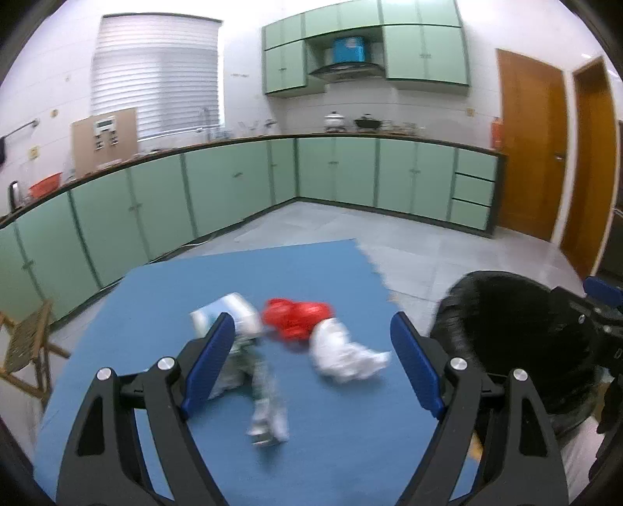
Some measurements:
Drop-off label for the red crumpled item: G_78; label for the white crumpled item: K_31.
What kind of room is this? A kitchen
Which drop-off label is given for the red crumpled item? The red crumpled item's drop-off label is G_78.
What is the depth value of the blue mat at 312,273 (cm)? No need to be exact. Around 43 centimetres.
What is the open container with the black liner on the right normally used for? Holding rubbish
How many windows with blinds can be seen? One window
